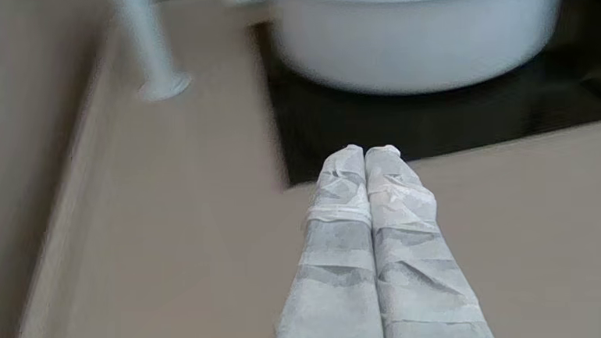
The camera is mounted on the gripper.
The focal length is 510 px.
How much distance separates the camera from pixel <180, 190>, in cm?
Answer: 46.3
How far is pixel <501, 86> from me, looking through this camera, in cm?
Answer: 51.9
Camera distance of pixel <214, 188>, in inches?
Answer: 18.1
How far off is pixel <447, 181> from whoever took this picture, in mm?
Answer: 427
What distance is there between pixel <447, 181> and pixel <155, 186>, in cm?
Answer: 26.1
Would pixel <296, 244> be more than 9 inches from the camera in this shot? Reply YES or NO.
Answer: YES
